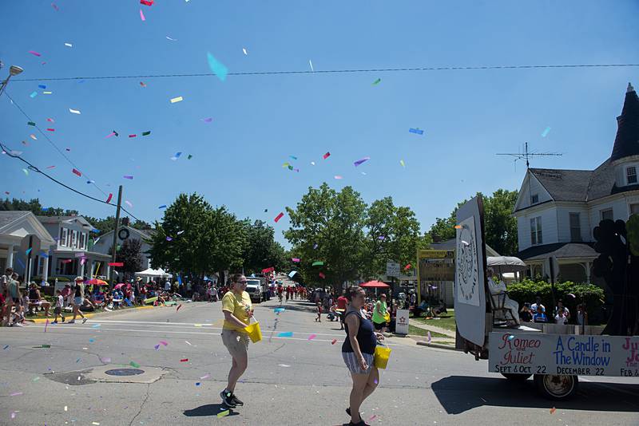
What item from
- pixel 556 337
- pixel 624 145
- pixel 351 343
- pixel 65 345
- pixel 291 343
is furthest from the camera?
pixel 624 145

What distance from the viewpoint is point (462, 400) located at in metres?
6.98

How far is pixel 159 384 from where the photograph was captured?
716 cm

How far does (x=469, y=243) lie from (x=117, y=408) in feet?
19.1

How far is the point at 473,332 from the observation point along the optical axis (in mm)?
7621

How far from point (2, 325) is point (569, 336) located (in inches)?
635

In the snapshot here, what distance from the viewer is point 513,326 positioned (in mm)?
8430

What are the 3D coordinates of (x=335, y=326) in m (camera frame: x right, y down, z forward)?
(0.74, 5.12, 20.78)

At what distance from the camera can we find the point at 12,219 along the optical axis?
30875 millimetres

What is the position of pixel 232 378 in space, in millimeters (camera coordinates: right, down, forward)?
(-1136, 2152, 5996)

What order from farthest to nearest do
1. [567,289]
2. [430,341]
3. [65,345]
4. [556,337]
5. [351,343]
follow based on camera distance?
[567,289], [430,341], [65,345], [556,337], [351,343]

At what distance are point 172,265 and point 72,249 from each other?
10575mm

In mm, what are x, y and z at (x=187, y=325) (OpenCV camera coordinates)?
(-4928, 4184, 17219)

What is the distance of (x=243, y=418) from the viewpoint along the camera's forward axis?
5.61 m

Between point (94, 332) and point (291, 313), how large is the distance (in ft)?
52.1

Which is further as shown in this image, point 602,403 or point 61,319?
point 61,319

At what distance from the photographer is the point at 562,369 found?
274 inches

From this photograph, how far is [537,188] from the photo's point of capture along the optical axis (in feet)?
105

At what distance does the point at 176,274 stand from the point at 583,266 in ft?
117

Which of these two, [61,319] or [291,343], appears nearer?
[291,343]

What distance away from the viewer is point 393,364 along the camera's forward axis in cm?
1023

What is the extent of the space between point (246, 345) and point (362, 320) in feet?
5.66

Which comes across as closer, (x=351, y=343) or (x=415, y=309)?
(x=351, y=343)
